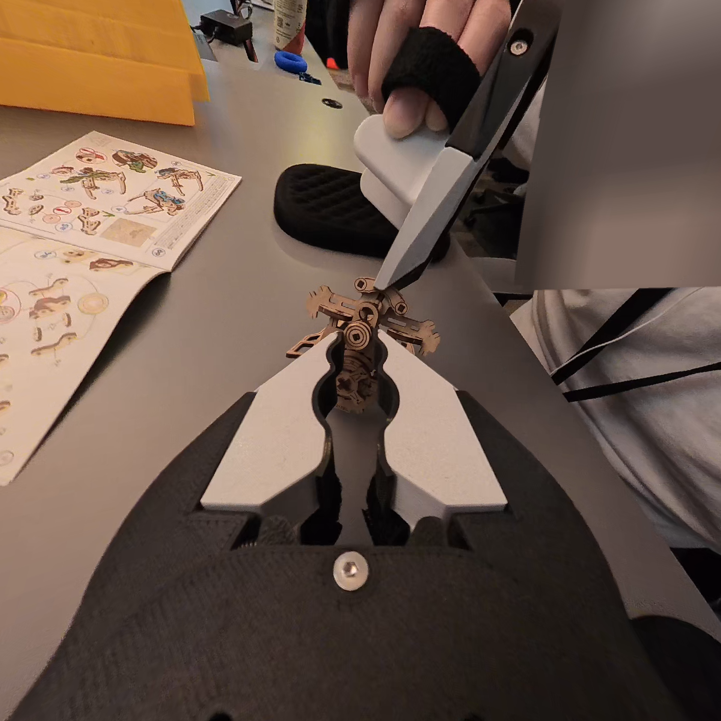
Along the camera's viewing axis, the open instruction booklet at pixel (97, 218) is 23.0 centimetres out.
Between the grey table at pixel (234, 312) and the point at (169, 194), the one that comes first in depth is the grey table at pixel (234, 312).
The camera's distance to the point at (146, 356) comes out to 18.4 centimetres.
The distance of the grey table at pixel (234, 312) from the open instruction booklet at pixel (97, 218) is about 13.1 centimetres.
